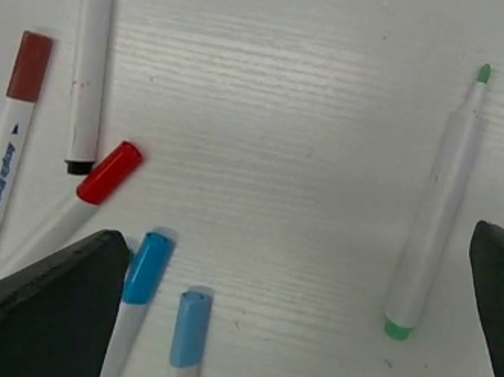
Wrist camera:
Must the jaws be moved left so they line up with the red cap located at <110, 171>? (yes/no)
Yes
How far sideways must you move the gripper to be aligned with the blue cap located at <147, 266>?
About 6.7 centimeters to the left, I think.
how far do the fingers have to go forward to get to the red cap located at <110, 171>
8.2 centimeters ahead.
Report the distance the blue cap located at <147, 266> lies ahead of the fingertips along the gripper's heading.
Roughly 5.1 centimeters.
